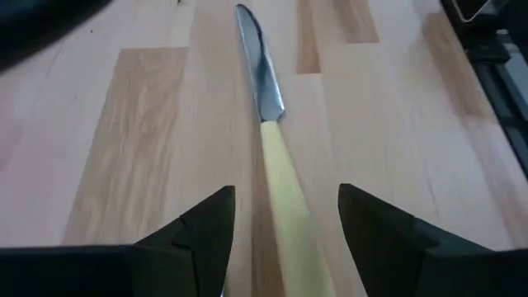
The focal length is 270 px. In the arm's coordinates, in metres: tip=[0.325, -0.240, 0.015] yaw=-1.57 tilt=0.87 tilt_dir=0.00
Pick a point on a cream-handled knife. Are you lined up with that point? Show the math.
Cream-handled knife: pixel (307, 280)
Where the gripper would land if it went straight down: (286, 216)
Gap right in the picture ≈ 0.008 m
Gap up in the picture ≈ -0.029 m
Picture right, in the arm's axes = (cos(yaw), sin(yaw)) = (cos(-1.57), sin(-1.57)) = (0.001, -1.000)
Picture up, in the arm's axes = (-sin(yaw), cos(yaw)) = (1.000, 0.001)
Move = gap right × picture right + gap up × picture up = 0.008 × (0.001, -1.000) + (-0.029) × (1.000, 0.001) = (-0.029, -0.008) m
Target = tip + move = (0.325, -0.240) + (-0.029, -0.008) = (0.296, -0.248) m
Distance to move = √((-0.029)² + (-0.008)²) = 0.030 m
Lined up (within 0.02 m)? 0.030 ≥ 0.02, so no
